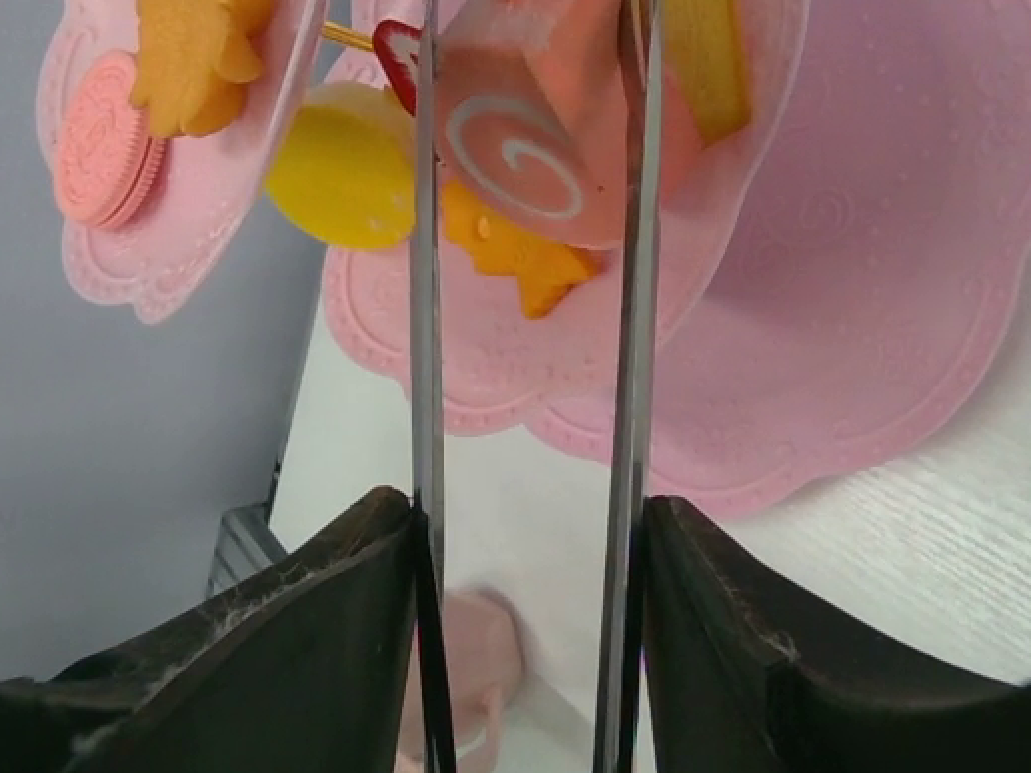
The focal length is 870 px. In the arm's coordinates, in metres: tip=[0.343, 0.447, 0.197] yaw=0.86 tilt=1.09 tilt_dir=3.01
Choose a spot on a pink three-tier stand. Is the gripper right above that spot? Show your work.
Pink three-tier stand: at (900, 224)
Spot straight below the gripper: (949, 441)
Gap right in the image ≈ -0.015 m
Gap up in the image ≈ 0.071 m
Image right, in the arm's axes = (cos(yaw), sin(yaw)) = (cos(0.86), sin(0.86)) = (0.652, 0.758)
Image up, in the arm's axes = (-sin(yaw), cos(yaw)) = (-0.758, 0.652)
Move = gap right × image right + gap up × image up = -0.015 × (0.652, 0.758) + 0.071 × (-0.758, 0.652) = (-0.064, 0.035) m
New position = tip + move = (0.343, 0.447) + (-0.064, 0.035) = (0.279, 0.482) m
Distance to move = √((-0.064)² + 0.035²) = 0.073 m
Lined up (within 0.02 m)? 0.073 ≥ 0.02, so no
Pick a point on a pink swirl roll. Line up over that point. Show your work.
Pink swirl roll: at (532, 114)
Spot straight below the gripper: (949, 441)
Gap right in the image ≈ -0.003 m
Gap up in the image ≈ 0.068 m
Image right, in the arm's axes = (cos(yaw), sin(yaw)) = (cos(0.86), sin(0.86)) = (0.652, 0.758)
Image up, in the arm's axes = (-sin(yaw), cos(yaw)) = (-0.758, 0.652)
Move = gap right × image right + gap up × image up = -0.003 × (0.652, 0.758) + 0.068 × (-0.758, 0.652) = (-0.054, 0.042) m
New position = tip + move = (0.343, 0.447) + (-0.054, 0.042) = (0.289, 0.489) m
Distance to move = √((-0.054)² + 0.042²) = 0.068 m
Lined up before moving (within 0.02 m)? 0.068 ≥ 0.02, so no
